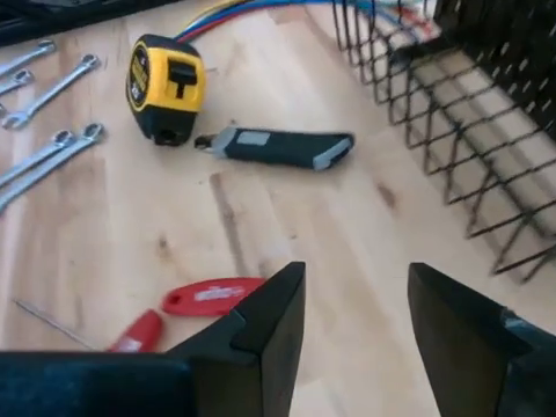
To center the gripper on the black-handled knife, go left or right?
A) left
B) right
-> A)
To center the gripper on the tape measure, go left or right?
A) left
B) right
-> A)
Please estimate how far the tape measure lies ahead of the gripper tips along its pointing axis.
A) 53 cm
B) 24 cm
-> B)
How far is the black-handled knife beyond where the jaws currently end, along the gripper axis?
A) 72 cm
B) 23 cm
C) 34 cm
D) 50 cm
-> B)
